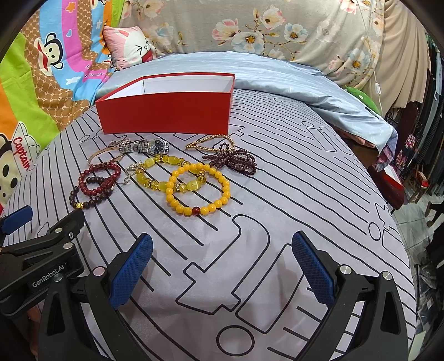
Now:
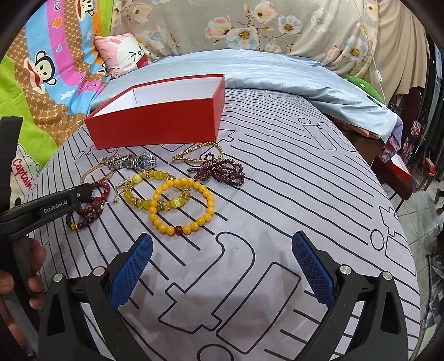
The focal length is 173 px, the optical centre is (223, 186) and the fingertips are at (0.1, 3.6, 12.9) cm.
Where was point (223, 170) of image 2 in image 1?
[237, 159]
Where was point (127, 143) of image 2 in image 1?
[136, 130]
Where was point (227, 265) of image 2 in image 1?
[245, 245]
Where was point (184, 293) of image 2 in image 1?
[204, 272]
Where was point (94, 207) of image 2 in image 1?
[104, 187]
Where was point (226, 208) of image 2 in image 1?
[241, 194]
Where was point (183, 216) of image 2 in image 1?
[199, 199]
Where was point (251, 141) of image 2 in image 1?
[260, 137]
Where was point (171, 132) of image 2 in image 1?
[182, 122]
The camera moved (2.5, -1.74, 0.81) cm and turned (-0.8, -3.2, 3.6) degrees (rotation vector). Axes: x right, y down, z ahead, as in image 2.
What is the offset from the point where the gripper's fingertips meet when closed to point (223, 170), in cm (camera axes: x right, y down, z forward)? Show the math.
Same point in image 1: (237, 159)
Lens distortion: small
With the camera's turn undone = (237, 159) rotated by (0.8, 3.2, -3.6) degrees = (245, 155)
Disparity in x = 245 - 223 = 22 px
Pixels from centre = 245 - 223 = 22 px
Depth = (focal length × move right - pixels from centre × move ahead) / disparity = (173 × 2.5 - 22 × 0.81) / 22 = (432.5 - 17.82) / 22 = 414.68 / 22 = 18.8 cm
Right of the camera = (x - centre x) × depth / focal length = (223 - 223) × 18.8 / 173 = 0.0 cm
Down from the camera = (y - centre y) × depth / focal length = (170 - 186) × 18.8 / 173 = -1.7 cm
Offset = (right, down, depth) - fingertips = (0.0, -1.7, 18.8) - (0.1, 3.6, 12.9) = (-0.1, -5.3, 5.9) cm
Is that point where the fingertips would close? no
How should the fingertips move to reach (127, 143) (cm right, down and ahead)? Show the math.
Same point in image 1: (136, 130)
Lens distortion: too large to triangulate
Depth by eye ≈ 24.1 cm
Right of the camera ≈ -15.5 cm
Down from the camera ≈ -7.0 cm
Offset = (right, down, depth) - fingertips = (-15.5, -7.0, 24.1) - (0.1, 3.6, 12.9) = (-15.6, -10.6, 11.2) cm
Is that point where the fingertips would close? no
